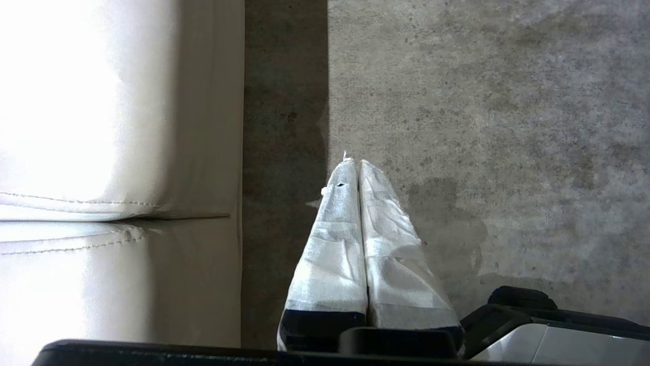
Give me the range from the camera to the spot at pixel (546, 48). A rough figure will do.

~25 in

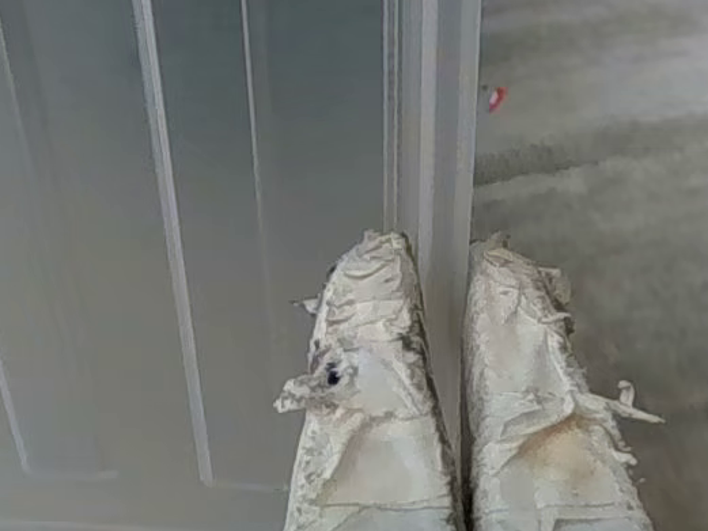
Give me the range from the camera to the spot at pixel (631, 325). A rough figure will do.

~38 in

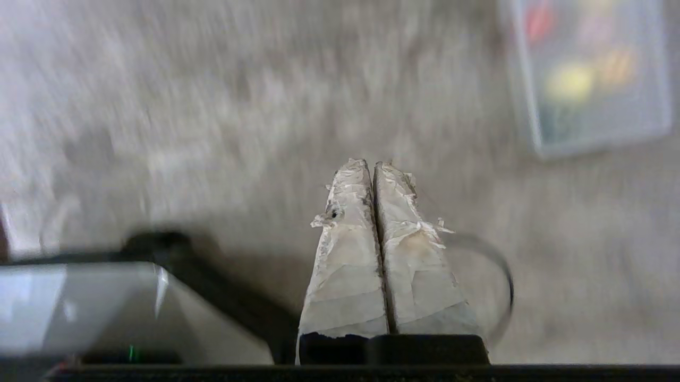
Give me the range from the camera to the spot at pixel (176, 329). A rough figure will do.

~14 in

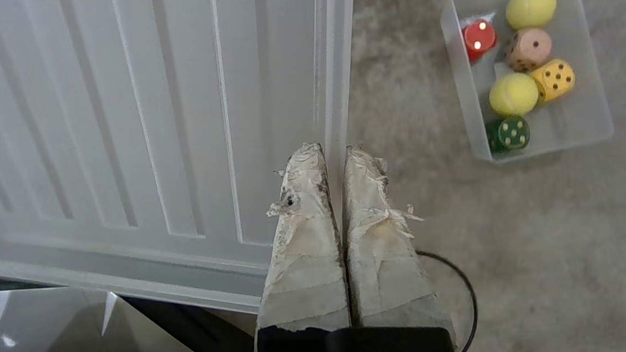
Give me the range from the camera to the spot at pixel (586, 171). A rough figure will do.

~23 in

